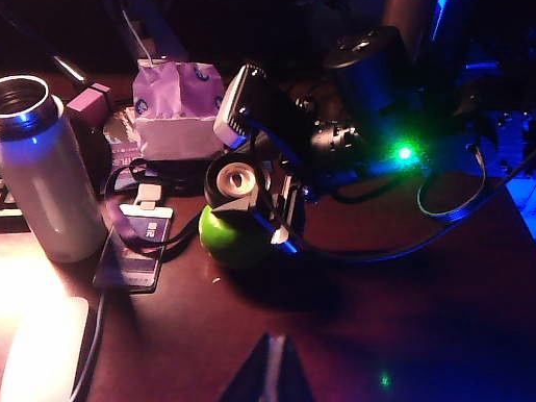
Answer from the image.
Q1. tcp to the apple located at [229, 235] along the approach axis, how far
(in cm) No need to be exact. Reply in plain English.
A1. 30 cm ahead.

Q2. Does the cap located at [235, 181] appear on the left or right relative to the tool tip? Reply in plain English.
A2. Confirmed: left.

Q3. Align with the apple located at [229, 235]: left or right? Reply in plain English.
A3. Should be left.

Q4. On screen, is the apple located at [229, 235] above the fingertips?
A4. Yes.

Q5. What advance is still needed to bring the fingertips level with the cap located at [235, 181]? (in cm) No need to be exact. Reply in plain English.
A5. Approx. 32 cm.

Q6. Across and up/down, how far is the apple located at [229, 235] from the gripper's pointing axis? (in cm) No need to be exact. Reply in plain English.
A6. Go 8 cm to the left and 22 cm down.

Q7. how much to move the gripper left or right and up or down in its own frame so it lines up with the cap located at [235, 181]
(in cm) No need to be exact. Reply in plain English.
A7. The sideways and vertical offset from the gripper's axis to the cap located at [235, 181] is 8 cm to the left and 17 cm down.

